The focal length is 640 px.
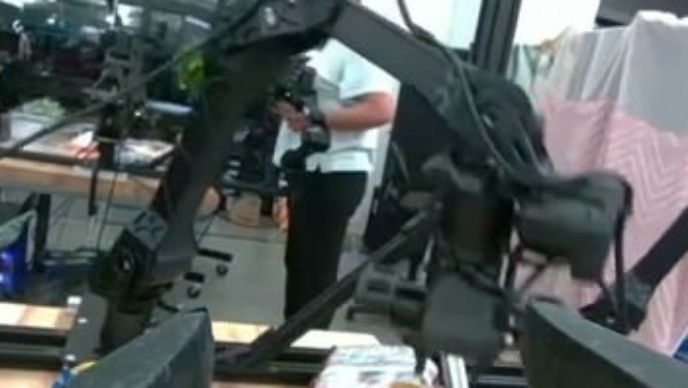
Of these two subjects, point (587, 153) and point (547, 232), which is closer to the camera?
point (547, 232)

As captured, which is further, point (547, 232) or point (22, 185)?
point (22, 185)

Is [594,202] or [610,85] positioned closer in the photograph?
[594,202]

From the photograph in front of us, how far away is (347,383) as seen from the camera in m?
0.681

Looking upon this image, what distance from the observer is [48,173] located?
2.047 meters

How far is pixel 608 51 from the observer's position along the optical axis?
3049 mm

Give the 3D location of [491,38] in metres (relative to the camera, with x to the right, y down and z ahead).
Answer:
(0.174, -0.185, 0.774)

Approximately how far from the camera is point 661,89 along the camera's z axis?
2.711 metres

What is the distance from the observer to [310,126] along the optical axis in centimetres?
217.1

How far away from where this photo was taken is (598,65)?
3107 mm

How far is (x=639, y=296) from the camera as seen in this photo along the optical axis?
836 mm

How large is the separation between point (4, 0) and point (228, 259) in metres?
2.003

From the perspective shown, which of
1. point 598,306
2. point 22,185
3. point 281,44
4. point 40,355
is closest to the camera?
point 281,44

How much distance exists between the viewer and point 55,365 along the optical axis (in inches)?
26.92

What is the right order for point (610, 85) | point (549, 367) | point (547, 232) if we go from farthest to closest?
point (610, 85), point (547, 232), point (549, 367)

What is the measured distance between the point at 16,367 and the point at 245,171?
190.8 cm

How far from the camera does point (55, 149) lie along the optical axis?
7.477 ft

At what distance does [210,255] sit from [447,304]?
10.882 ft

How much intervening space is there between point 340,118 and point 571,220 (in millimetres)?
1685

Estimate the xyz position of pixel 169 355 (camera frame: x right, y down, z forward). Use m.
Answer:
(-0.023, 0.021, 0.081)

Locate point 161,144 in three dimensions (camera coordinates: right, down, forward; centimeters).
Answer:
(-68.6, -18.5, 235.0)

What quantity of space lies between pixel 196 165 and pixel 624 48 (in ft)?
9.089

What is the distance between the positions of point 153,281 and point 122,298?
0.141 feet
